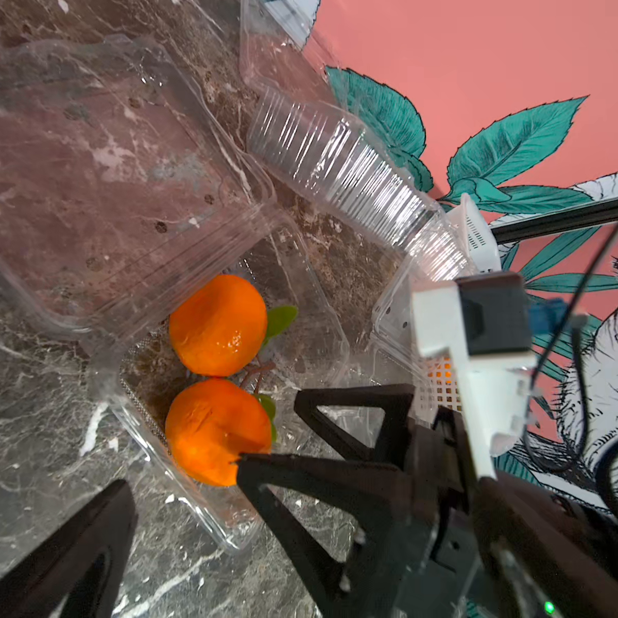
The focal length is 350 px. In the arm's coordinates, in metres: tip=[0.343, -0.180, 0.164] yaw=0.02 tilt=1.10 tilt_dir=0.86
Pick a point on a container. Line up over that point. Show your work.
Container: at (66, 149)
Where the gripper would land: (77, 449)
Error right in the picture: about -0.028 m
Error up in the picture: about 0.152 m
Picture right, in the arm's axes = (cos(yaw), sin(yaw)) = (cos(0.02), sin(0.02)) = (1.000, 0.020)
Picture up, in the arm's axes = (-sin(yaw), cos(yaw)) = (-0.020, 1.000)
Move = error right * picture right + error up * picture up = -0.028 * (1.000, 0.020) + 0.152 * (-0.020, 1.000) = (-0.031, 0.151) m
Goal = tip + move = (0.343, -0.180) + (-0.031, 0.151) = (0.312, -0.029) m
Length of the move = sqrt((-0.031)^2 + 0.151^2) = 0.154 m
Lined up before moving (within 0.02 m)? 0.154 >= 0.02, so no
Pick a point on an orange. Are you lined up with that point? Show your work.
Orange: at (217, 426)
Where the gripper would land: (77, 449)
Error right in the picture: about 0.046 m
Error up in the picture: about 0.010 m
Picture right, in the arm's axes = (cos(yaw), sin(yaw)) = (cos(0.02), sin(0.02)) = (1.000, 0.020)
Picture up, in the arm's axes = (-sin(yaw), cos(yaw)) = (-0.020, 1.000)
Move = error right * picture right + error up * picture up = 0.046 * (1.000, 0.020) + 0.010 * (-0.020, 1.000) = (0.046, 0.011) m
Goal = tip + move = (0.343, -0.180) + (0.046, 0.011) = (0.389, -0.169) m
Length of the move = sqrt(0.046^2 + 0.011^2) = 0.047 m
Lined up (within 0.02 m)? 0.047 >= 0.02, so no
